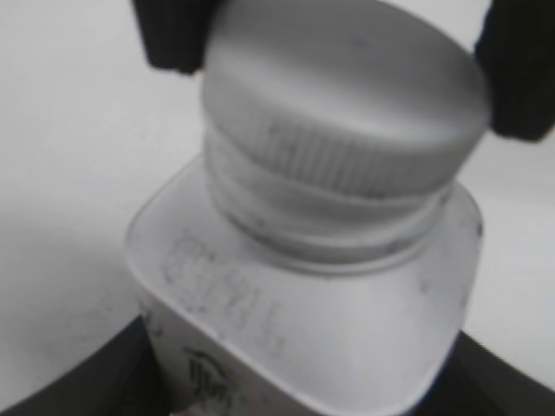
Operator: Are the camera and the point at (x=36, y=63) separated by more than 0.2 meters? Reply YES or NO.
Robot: YES
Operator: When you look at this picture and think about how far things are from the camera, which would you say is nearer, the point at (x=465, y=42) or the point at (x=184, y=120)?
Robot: the point at (x=184, y=120)
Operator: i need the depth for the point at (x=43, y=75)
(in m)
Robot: ~0.248 meters
